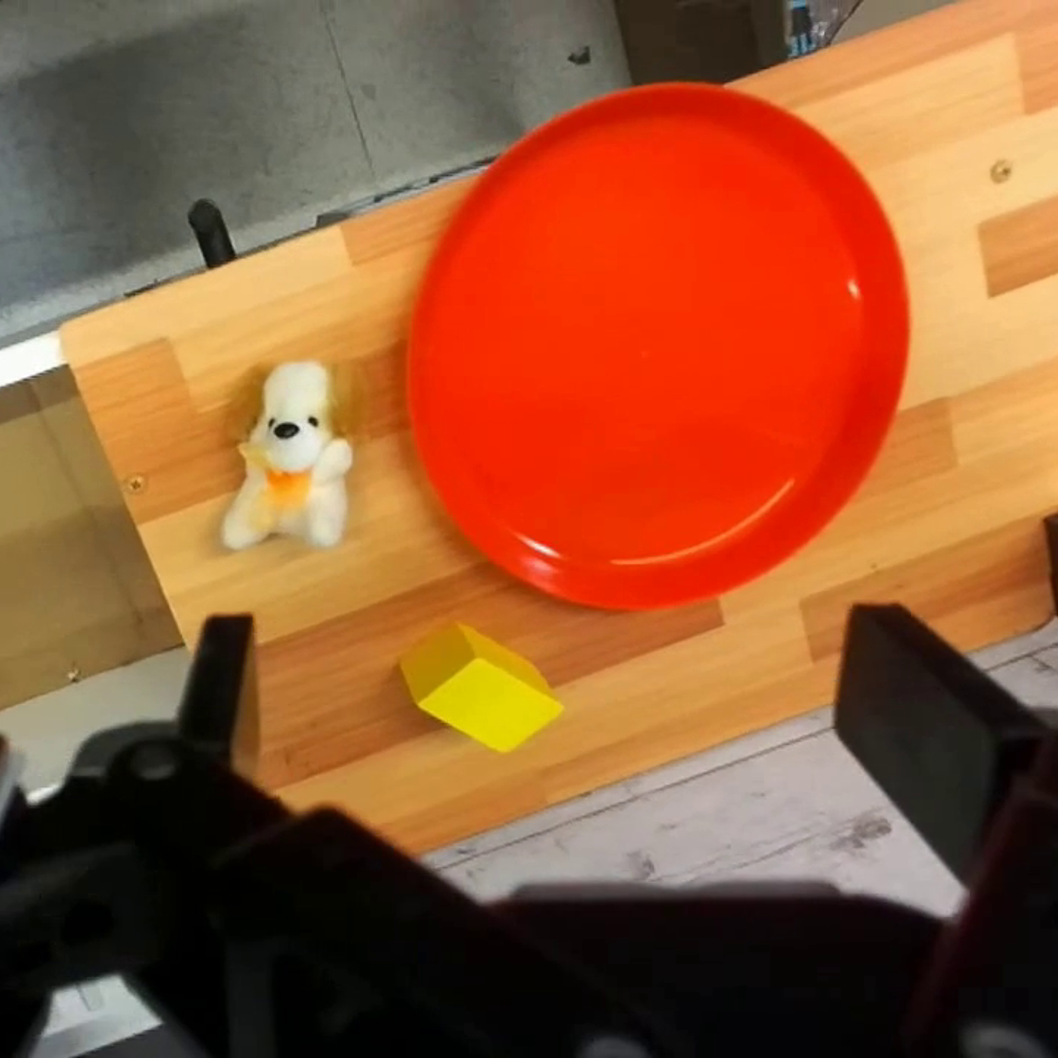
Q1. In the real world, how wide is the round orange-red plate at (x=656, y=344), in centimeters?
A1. ~16.9 cm

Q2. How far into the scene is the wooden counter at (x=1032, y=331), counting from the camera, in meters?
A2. ~0.396 m

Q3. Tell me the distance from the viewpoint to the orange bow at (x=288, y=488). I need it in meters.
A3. ~0.368 m

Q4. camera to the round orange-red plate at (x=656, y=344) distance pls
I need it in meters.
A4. ~0.388 m

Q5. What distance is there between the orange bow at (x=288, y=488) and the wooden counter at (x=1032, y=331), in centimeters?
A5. ~27.8 cm

